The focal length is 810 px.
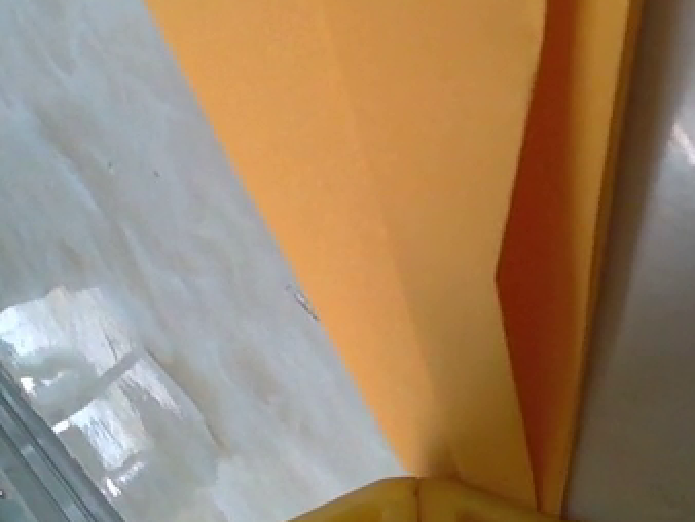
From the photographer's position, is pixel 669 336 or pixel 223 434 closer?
pixel 669 336

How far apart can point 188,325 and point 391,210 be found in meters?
0.065

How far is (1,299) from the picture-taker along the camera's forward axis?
234 mm

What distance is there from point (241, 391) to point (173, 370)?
0.083ft

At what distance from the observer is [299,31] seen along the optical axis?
0.266ft

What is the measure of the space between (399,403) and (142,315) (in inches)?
2.84

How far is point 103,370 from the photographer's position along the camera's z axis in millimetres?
184

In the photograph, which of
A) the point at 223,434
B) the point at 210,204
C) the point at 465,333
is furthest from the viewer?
the point at 223,434

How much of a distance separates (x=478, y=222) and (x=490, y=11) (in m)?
0.019

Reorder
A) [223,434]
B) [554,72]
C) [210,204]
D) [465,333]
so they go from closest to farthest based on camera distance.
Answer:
1. [554,72]
2. [465,333]
3. [210,204]
4. [223,434]

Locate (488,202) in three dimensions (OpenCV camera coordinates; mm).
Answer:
(12, -5, 70)

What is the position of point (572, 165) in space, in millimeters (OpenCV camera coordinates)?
(17, -7, 61)

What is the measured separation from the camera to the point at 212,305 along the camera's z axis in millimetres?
125

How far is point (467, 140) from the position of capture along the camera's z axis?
0.227 feet

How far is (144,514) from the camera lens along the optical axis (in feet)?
0.669

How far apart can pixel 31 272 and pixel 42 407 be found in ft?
0.218

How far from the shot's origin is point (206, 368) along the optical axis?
0.137 metres

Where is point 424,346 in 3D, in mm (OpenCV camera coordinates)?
(8, 9, 85)

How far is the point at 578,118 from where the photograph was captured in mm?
59

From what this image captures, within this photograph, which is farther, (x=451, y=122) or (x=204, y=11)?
(x=204, y=11)

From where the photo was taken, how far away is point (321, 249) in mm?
94

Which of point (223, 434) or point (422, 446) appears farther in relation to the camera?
point (223, 434)
